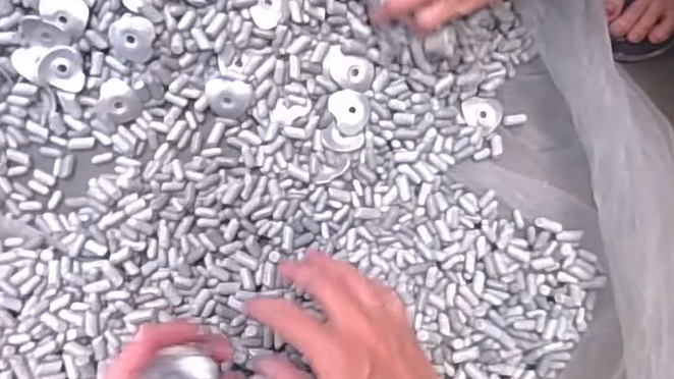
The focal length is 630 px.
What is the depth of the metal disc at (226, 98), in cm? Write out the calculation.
Opposite edges: (204, 94), (253, 94)
True span ≈ 4.1 cm
Span in pixels = 253 − 204 = 49 px
Distance from the camera = focal length × true span ÷ span in pixels = 630 × 4.1 ÷ 49 = 52.7 cm
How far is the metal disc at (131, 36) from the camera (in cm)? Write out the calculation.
Opposite edges: (136, 16), (136, 62)
True span ≈ 3.6 cm
Span in pixels = 62 − 16 = 46 px
Distance from the camera = focal length × true span ÷ span in pixels = 630 × 3.6 ÷ 46 = 49.3 cm
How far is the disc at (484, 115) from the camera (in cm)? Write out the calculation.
Opposite edges: (462, 113), (503, 113)
True span ≈ 3.6 cm
Span in pixels = 503 − 462 = 41 px
Distance from the camera = focal length × true span ÷ span in pixels = 630 × 3.6 ÷ 41 = 55.3 cm
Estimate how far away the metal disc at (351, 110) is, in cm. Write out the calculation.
Opposite edges: (348, 89), (348, 136)
True span ≈ 3.9 cm
Span in pixels = 136 − 89 = 47 px
Distance from the camera = focal length × true span ÷ span in pixels = 630 × 3.9 ÷ 47 = 52.3 cm
